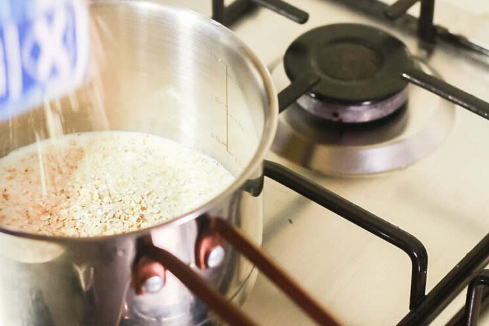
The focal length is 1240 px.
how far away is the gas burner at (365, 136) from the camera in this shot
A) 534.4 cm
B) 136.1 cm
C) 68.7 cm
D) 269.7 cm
C
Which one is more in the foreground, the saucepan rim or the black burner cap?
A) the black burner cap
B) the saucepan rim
B
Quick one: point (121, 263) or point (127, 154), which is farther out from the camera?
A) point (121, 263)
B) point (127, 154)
B
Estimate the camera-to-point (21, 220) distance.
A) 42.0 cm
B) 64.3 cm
B
